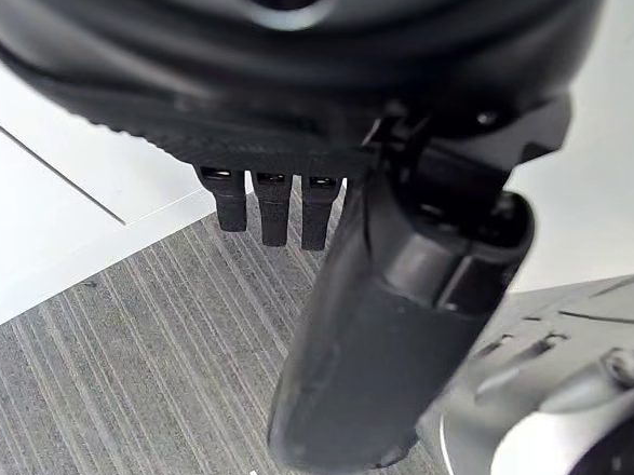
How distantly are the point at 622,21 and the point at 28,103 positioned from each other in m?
0.428

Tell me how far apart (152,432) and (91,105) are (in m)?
0.661

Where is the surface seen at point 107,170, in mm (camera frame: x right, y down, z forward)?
(-256, -82, 412)

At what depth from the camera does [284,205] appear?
0.142m

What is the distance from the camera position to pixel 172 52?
0.137 feet

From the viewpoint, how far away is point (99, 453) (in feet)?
1.778

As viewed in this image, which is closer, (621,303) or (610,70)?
(621,303)

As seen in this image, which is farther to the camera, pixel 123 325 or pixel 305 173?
pixel 123 325

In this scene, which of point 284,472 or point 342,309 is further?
point 284,472

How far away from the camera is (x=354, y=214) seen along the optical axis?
0.187 ft

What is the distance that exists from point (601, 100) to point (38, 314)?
829mm

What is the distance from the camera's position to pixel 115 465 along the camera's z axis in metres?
0.536

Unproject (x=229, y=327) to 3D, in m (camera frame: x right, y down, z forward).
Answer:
(-0.164, 0.169, 0.610)

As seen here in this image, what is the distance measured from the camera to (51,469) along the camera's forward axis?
20.93 inches

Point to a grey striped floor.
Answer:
(129, 379)

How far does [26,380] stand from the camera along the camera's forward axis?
0.573 m

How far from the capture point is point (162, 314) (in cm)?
61.5

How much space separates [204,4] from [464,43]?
30mm
